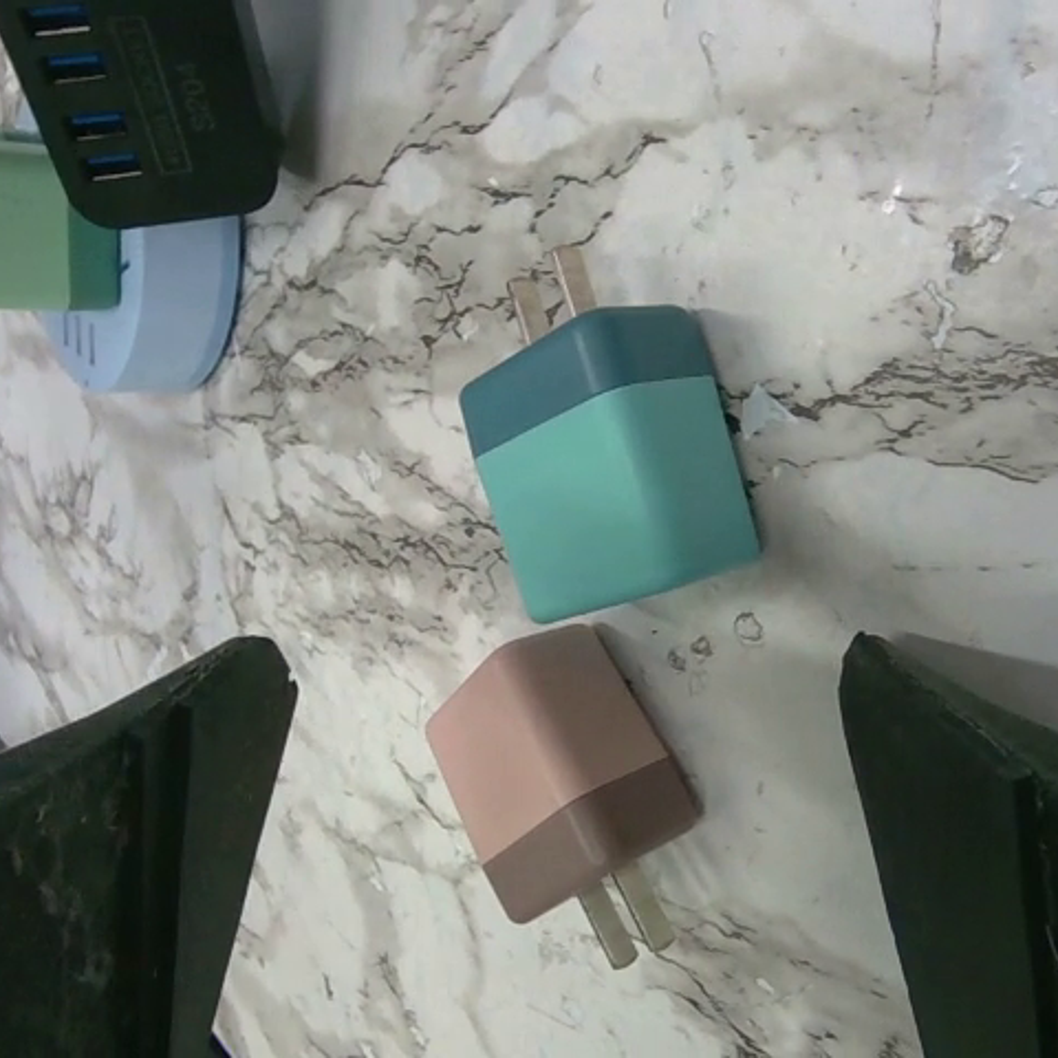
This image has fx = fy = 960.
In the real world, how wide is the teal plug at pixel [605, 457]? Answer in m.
I'd estimate 0.043 metres.

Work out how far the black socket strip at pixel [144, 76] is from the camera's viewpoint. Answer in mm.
Looks like 211 millimetres.

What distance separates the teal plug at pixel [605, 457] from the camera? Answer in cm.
Its depth is about 14.8 centimetres.

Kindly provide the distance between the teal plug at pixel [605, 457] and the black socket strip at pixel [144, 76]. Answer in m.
Looks like 0.150 metres.

